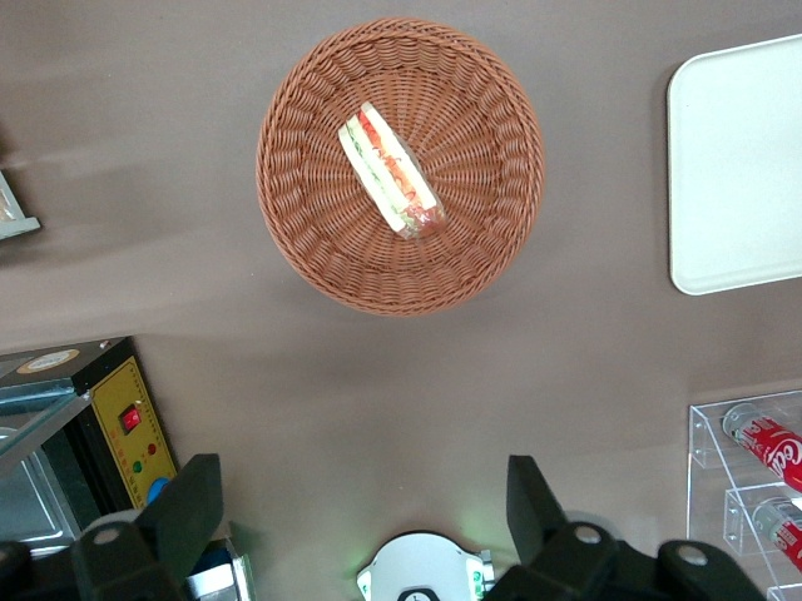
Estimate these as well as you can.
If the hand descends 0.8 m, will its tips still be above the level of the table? No
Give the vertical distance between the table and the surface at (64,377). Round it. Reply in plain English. It's 0.12 m up.
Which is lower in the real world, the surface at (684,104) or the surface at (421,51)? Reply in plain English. It's the surface at (684,104).
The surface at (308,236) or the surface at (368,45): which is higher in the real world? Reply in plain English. The surface at (368,45) is higher.
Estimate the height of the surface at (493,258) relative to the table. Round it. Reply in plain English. Its height is 0.05 m.
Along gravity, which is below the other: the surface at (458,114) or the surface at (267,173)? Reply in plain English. The surface at (458,114) is lower.
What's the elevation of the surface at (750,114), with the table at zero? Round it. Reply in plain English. Its height is 0.00 m.
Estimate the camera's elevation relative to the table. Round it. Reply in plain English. It's 0.56 m up.
